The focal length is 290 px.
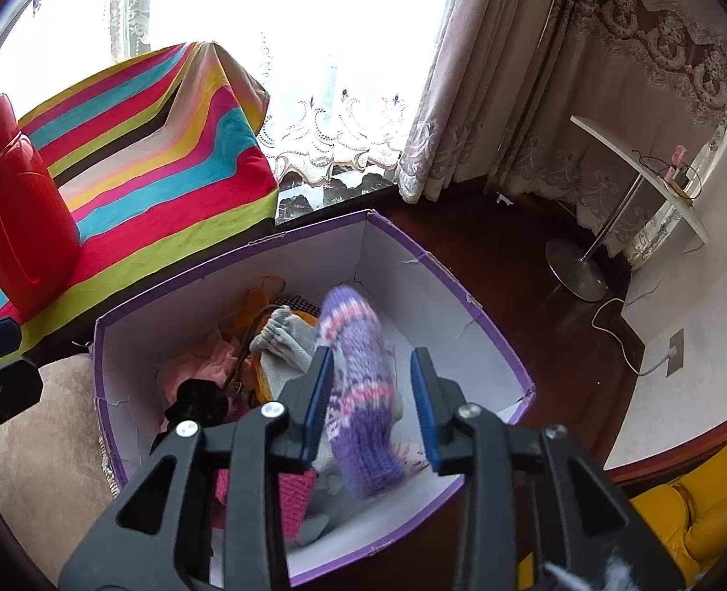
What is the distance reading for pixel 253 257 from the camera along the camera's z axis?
0.255m

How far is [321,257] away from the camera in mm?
308

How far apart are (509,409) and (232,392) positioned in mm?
240

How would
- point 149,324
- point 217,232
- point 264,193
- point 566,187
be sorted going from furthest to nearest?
point 566,187 → point 264,193 → point 217,232 → point 149,324

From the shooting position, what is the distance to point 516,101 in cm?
104.1

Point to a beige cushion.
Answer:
[44,459]

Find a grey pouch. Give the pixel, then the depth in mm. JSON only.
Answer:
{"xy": [287, 339], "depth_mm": 217}

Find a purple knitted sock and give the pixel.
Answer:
[364,402]

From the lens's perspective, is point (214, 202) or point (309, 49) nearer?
point (214, 202)

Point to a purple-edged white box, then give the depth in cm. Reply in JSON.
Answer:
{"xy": [469, 306], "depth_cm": 25.1}

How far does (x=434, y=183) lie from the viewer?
3.753 ft

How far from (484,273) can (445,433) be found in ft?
3.915

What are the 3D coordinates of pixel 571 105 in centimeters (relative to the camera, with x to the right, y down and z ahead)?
(102.4, -92.1, 94.1)

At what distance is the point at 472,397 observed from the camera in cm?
27.6

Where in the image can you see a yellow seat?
(693, 516)

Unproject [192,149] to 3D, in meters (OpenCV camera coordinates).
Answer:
(-0.255, -0.211, 0.342)

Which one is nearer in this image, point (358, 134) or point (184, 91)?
point (184, 91)

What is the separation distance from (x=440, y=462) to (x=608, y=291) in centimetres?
170.5

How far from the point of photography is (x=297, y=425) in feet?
0.254

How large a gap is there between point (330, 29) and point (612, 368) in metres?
1.666

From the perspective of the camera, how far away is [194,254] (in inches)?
9.64

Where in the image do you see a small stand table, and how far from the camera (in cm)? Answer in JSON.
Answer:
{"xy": [615, 218], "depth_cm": 92.2}

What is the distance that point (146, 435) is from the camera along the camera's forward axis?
0.187 meters
